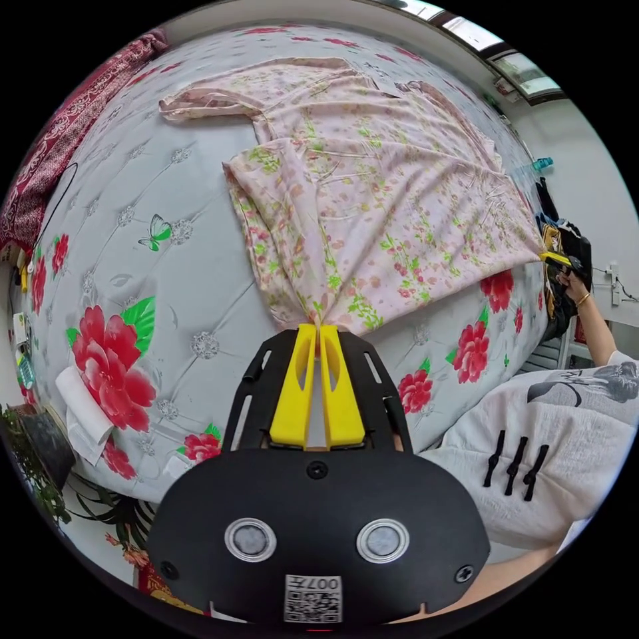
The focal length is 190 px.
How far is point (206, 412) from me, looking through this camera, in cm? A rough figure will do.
22 centimetres.
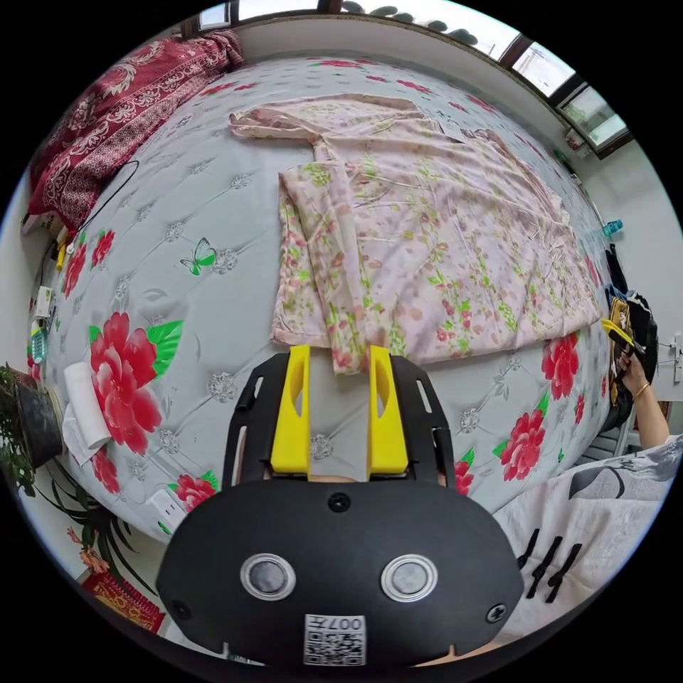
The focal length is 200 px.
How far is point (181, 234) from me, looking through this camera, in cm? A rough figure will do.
18 centimetres.
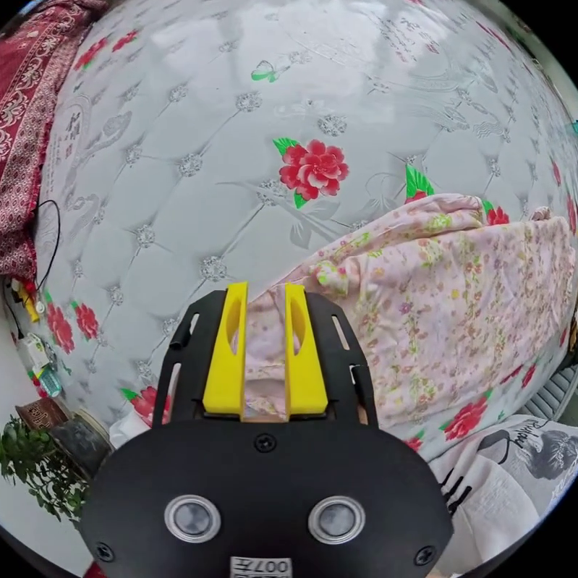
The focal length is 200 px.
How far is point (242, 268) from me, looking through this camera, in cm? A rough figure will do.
24 centimetres.
